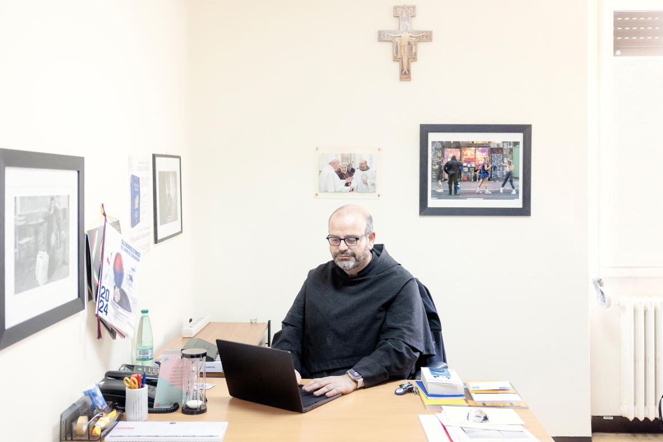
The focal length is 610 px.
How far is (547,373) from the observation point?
11.7ft

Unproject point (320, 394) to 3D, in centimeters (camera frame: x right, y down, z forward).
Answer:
(-4, 60, 214)

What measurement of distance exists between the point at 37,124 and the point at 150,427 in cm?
95

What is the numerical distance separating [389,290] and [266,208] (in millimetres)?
1256

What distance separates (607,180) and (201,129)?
2.46 m

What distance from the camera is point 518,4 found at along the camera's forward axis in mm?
3508

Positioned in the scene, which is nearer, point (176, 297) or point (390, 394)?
point (390, 394)

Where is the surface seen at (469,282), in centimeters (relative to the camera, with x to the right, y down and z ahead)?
(80, 36, 358)

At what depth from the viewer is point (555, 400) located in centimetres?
357

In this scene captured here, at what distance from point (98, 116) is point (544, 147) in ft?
8.11

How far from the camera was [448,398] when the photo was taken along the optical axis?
6.85ft

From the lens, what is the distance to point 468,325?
11.8 ft

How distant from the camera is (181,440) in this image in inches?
69.9

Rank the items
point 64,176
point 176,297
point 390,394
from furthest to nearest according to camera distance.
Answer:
point 176,297 > point 390,394 > point 64,176

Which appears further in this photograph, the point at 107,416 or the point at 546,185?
the point at 546,185

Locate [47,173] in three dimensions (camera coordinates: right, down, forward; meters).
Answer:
(-0.79, -0.13, 1.71)

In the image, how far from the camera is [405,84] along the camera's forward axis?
139 inches

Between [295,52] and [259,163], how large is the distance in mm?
667

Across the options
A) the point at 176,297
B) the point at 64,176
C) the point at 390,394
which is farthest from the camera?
the point at 176,297

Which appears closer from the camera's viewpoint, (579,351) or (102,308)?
(102,308)

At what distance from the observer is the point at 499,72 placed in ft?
11.6

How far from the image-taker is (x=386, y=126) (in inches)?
140

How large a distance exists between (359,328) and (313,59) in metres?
1.71
